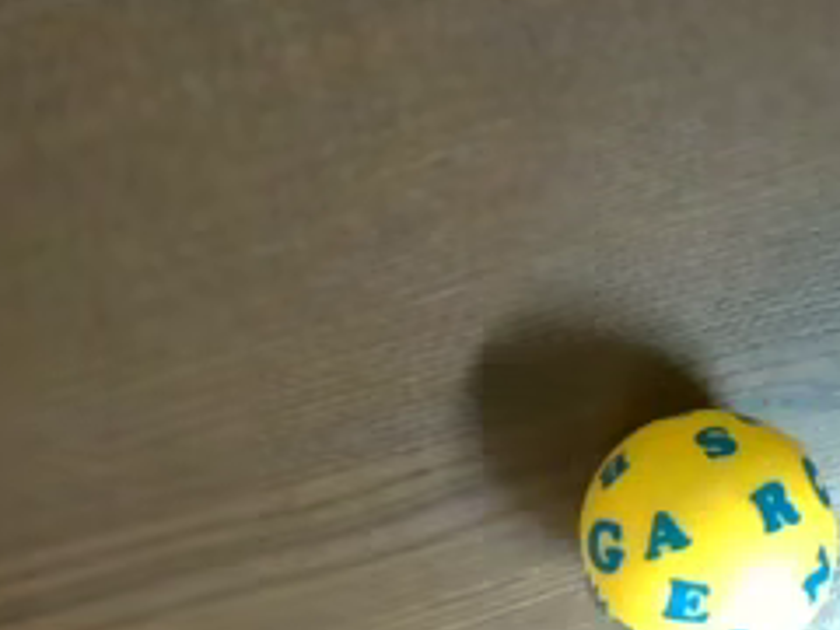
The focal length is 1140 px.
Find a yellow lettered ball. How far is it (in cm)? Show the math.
Position in the image: (712, 540)
Edge pixels: (597, 589), (824, 489)
Size in the image = √((824 − 597)² + (589 − 489)²) = 248 px
True size ≈ 6.1 cm
Distance = focal length × true size / size in the image = 1140 × 6.1 / 248 = 28.0 cm
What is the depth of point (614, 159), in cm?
31.1
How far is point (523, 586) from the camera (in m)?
0.33
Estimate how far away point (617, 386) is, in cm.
32.1
